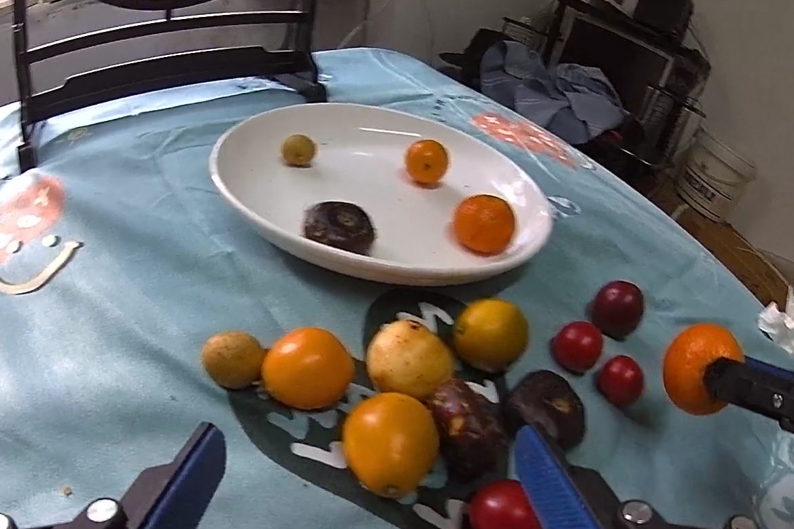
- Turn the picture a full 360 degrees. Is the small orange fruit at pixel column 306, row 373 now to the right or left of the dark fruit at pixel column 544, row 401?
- left
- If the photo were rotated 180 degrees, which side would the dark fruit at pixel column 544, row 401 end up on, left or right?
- left
